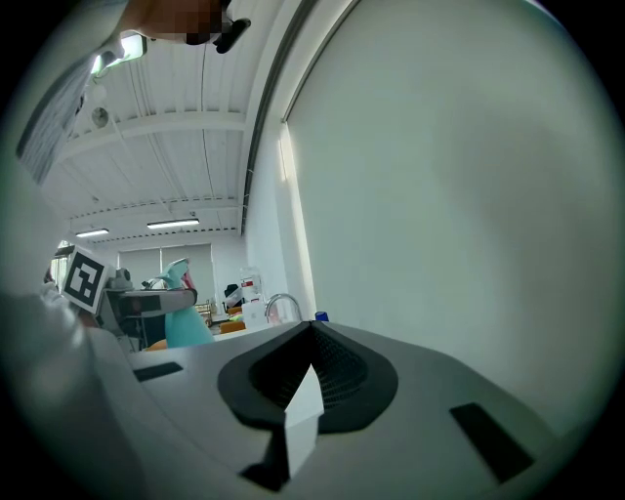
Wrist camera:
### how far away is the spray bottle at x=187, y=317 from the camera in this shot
0.15 m

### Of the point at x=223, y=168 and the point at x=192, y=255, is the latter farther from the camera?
Yes

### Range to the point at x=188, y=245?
3.75 m

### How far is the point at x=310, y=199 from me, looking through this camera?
0.89 m

